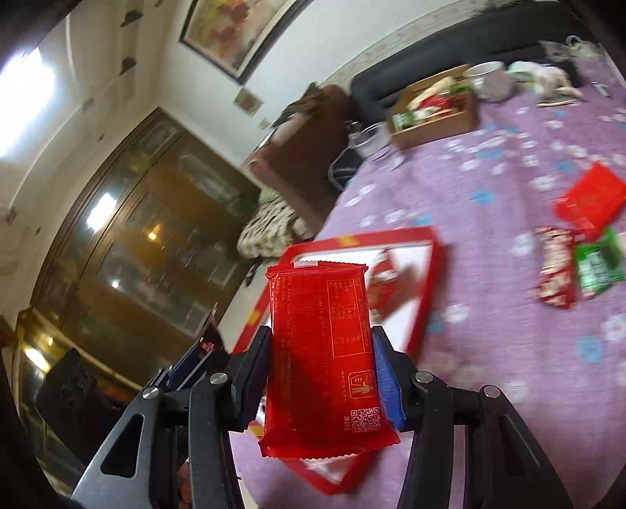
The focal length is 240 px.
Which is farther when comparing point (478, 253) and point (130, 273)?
point (130, 273)

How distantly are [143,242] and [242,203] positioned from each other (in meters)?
1.435

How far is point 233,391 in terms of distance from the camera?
0.236ft

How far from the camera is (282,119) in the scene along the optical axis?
1.270 meters

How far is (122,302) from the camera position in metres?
2.152

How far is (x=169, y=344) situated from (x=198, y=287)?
84.1 centimetres

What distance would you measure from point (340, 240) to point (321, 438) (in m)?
0.256

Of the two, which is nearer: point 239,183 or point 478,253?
point 478,253

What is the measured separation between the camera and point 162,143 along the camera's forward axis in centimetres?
236.7

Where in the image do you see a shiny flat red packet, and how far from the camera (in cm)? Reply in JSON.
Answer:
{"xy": [322, 352], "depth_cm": 10.8}

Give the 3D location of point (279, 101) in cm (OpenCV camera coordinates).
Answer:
(-36.4, -156.9, 182.9)

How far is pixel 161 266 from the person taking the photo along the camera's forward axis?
8.119 ft

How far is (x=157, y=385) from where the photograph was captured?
16.0 cm

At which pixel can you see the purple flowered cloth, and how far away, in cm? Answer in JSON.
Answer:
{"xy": [488, 219], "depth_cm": 19.5}

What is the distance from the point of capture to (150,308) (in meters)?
2.372

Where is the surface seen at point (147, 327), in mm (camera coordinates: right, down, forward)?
(-2091, 695, 2334)

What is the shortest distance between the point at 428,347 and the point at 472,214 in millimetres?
148

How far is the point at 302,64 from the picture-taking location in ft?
4.543

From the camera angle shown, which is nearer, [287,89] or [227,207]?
[287,89]
